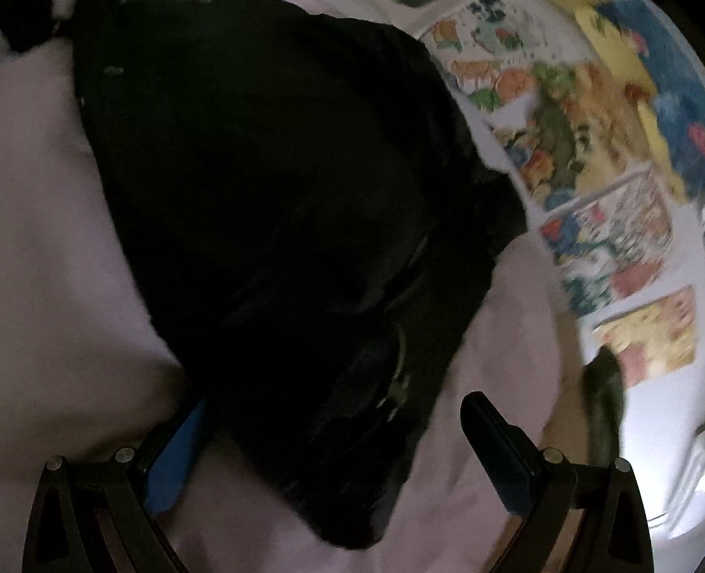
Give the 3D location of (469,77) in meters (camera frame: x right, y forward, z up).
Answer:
(0.270, 0.508, 0.481)

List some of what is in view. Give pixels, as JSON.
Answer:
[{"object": "black garment", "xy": [287, 205]}, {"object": "pink bed", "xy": [34, 272]}]

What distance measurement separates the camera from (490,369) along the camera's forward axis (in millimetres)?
242

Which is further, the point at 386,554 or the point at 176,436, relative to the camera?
the point at 386,554

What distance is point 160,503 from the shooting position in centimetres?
5.2

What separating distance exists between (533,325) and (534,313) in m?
0.024

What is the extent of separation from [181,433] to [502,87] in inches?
29.91

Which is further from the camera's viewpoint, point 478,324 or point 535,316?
point 535,316

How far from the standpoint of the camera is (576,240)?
1.758 ft

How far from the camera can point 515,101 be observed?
1.604 feet

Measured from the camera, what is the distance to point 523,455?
0.216 ft

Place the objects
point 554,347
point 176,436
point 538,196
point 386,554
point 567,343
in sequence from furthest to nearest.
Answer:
point 538,196 > point 567,343 > point 554,347 > point 386,554 > point 176,436

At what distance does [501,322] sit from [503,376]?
6.8cm

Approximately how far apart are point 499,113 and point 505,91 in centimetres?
6.0

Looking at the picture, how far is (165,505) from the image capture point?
0.054 meters

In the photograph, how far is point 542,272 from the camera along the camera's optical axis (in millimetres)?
606

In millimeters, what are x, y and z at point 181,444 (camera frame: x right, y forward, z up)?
(-56, 73, -51)

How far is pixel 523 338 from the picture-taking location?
311 millimetres
